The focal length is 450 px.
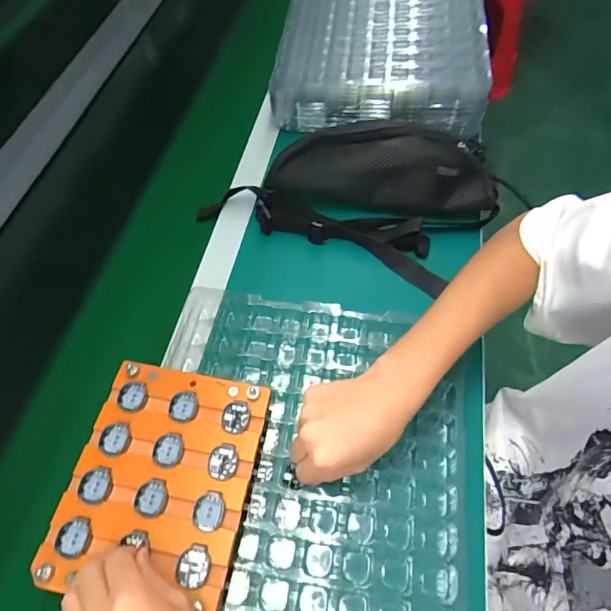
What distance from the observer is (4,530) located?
626mm

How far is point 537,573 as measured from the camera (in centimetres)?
39.3

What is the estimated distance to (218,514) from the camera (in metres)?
0.368

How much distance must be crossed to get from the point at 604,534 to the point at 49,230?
2.254 feet

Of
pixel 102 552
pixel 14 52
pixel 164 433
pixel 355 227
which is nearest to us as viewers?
pixel 102 552

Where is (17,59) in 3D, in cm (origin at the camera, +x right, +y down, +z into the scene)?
(-96.5, -82.6, 149.5)

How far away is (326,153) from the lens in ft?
1.829

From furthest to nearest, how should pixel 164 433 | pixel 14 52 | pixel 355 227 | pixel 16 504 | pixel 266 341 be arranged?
1. pixel 14 52
2. pixel 16 504
3. pixel 355 227
4. pixel 266 341
5. pixel 164 433

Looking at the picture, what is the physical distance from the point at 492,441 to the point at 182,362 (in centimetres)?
36.9

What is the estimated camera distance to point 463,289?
0.400 m

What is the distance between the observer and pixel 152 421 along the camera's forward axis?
16.14 inches

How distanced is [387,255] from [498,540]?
0.332 meters

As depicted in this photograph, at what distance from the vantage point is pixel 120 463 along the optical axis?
390 mm

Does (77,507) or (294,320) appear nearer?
(77,507)

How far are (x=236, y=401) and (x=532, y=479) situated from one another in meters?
0.311

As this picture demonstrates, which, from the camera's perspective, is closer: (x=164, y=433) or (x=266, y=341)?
(x=164, y=433)

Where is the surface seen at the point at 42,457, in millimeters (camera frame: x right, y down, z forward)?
(-396, 229, 673)

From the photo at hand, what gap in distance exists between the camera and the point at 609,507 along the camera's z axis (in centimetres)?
30.5

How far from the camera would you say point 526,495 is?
458 millimetres

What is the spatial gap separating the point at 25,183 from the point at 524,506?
157.9 centimetres

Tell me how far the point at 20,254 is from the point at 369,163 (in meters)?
0.495

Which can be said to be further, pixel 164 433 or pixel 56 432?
pixel 56 432

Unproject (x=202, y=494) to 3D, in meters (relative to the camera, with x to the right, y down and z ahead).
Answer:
(-0.086, 0.158, 0.375)
